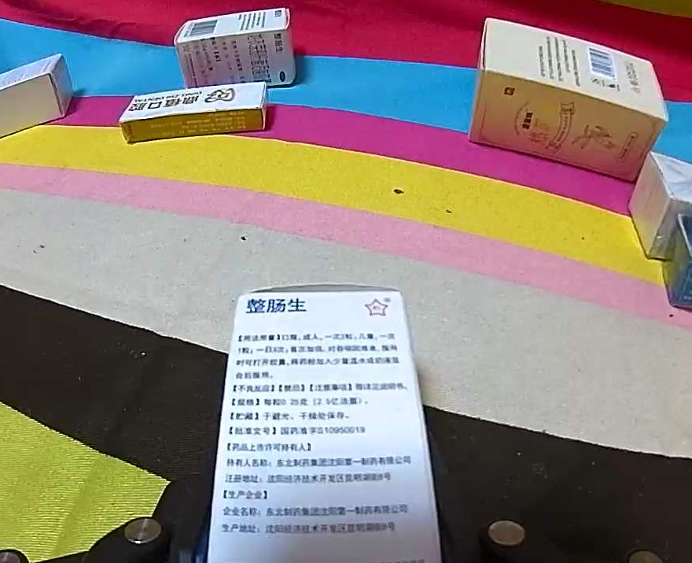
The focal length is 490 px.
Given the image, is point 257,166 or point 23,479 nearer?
point 23,479

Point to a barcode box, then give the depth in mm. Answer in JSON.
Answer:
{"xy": [234, 46], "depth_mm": 262}

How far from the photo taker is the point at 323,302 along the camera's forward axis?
110 millimetres

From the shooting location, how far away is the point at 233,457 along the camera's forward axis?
0.083 m

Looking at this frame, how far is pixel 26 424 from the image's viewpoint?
0.125 m

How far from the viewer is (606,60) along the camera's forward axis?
8.21 inches

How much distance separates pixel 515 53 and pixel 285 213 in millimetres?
138

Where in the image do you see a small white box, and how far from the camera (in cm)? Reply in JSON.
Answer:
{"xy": [683, 199], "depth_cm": 16.8}

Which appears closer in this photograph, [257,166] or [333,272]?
[333,272]

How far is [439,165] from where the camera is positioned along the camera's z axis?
22.8cm

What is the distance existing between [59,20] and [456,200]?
35.3cm

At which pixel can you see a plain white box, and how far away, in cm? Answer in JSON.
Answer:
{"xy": [12, 99], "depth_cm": 25.0}

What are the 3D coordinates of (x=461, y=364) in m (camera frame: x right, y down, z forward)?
(0.037, 0.026, 0.148)

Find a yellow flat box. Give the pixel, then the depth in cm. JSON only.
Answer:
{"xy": [196, 112], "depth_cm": 23.6}

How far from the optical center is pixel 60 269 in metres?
0.173

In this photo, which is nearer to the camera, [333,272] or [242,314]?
[242,314]

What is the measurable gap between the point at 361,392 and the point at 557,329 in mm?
96

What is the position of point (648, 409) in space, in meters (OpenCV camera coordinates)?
(0.102, 0.041, 0.135)

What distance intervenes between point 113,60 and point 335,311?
0.323 m

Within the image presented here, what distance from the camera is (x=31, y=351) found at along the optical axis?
0.475 feet

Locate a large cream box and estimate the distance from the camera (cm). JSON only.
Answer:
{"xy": [565, 97], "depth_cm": 20.2}

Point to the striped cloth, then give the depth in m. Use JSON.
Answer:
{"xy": [94, 399], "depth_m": 0.133}

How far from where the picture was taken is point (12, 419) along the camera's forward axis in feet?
0.412
